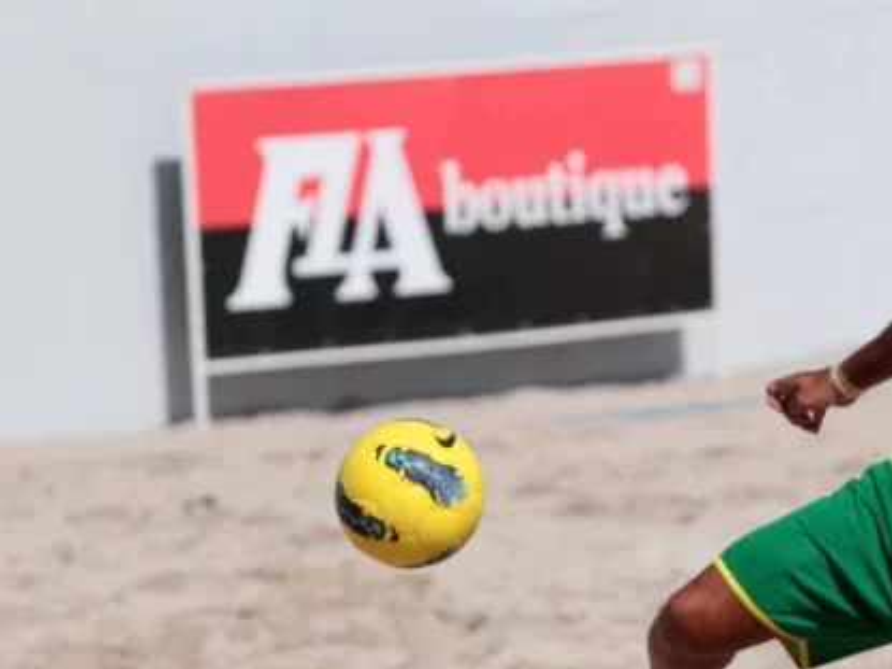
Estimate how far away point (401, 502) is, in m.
9.898
